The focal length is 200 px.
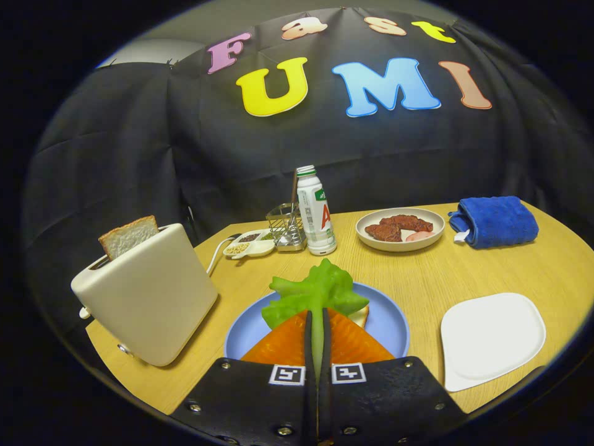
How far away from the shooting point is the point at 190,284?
0.27 m

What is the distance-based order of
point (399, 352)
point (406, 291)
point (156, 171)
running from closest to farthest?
point (399, 352)
point (406, 291)
point (156, 171)

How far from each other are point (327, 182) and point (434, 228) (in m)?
0.44

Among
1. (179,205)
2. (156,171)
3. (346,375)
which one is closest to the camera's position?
(346,375)

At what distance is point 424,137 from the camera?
0.56 m

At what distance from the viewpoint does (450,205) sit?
508mm

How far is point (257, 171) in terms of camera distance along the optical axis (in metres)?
0.81

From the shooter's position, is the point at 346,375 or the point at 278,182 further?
the point at 278,182

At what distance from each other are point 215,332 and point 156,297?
0.11m

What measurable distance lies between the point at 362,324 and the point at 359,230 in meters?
0.31

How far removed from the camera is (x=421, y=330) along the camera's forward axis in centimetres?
17.6

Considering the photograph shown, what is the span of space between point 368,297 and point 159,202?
3.395 feet

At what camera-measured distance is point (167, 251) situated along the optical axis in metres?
0.24

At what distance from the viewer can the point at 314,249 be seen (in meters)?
0.44

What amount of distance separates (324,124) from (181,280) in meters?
0.71

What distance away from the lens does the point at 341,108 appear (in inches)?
24.73

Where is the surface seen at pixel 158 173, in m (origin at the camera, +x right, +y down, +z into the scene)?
(-0.726, -0.300, 0.841)

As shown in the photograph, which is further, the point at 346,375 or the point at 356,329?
the point at 356,329

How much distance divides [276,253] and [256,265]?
2.67 inches

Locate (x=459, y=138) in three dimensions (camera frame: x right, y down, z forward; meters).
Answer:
(0.585, -0.373, 0.504)

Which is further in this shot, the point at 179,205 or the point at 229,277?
the point at 179,205

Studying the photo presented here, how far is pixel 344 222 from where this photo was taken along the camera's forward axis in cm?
61.5

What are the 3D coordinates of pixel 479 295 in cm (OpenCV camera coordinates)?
(25.8, 11.7, 18.3)
